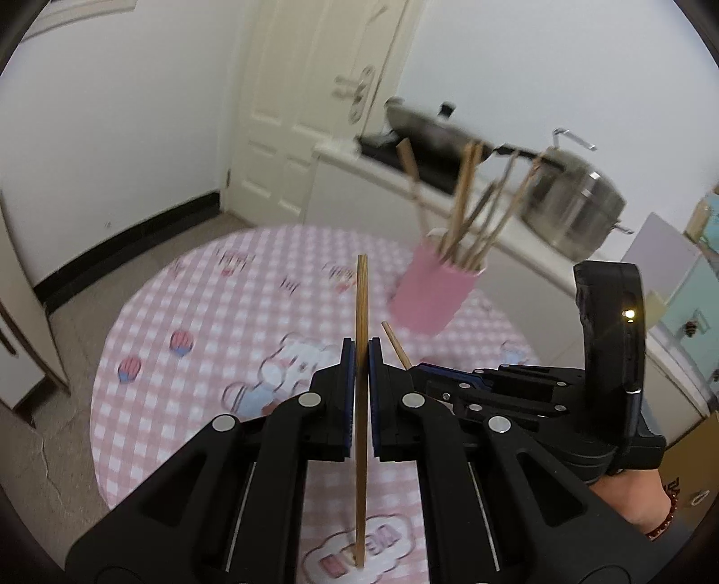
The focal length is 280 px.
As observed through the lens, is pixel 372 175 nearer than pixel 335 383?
No

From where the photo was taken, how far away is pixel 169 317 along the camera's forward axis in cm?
25.0

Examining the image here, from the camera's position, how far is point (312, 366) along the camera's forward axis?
0.877 ft

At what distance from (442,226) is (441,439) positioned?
538 mm

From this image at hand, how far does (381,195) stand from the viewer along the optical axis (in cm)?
58.9

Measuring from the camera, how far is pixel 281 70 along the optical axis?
1.023 m

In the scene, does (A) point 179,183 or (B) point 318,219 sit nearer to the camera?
(B) point 318,219

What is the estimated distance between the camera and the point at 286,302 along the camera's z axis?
1.053ft

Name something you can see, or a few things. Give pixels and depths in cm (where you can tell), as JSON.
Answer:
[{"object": "white door", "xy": [310, 112], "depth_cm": 108.1}, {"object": "pink cup", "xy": [434, 294], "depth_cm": 29.9}, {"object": "white counter", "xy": [351, 180], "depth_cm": 60.6}, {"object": "steel pot", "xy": [580, 202], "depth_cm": 48.6}, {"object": "wooden chopstick", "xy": [361, 306]}, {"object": "wok", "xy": [432, 135], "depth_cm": 58.1}]

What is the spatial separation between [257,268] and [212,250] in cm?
7.5

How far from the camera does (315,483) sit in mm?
179

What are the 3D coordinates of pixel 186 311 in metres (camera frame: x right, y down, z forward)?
(-0.196, 0.038, 0.265)

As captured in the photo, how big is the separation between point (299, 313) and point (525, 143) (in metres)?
0.924

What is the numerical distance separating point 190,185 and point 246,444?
5.824ft

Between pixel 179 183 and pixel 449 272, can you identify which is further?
pixel 179 183

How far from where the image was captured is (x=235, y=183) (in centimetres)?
151.7

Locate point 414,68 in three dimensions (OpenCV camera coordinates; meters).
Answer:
(0.195, -0.764, 0.799)

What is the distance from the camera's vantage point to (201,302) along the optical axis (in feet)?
0.921
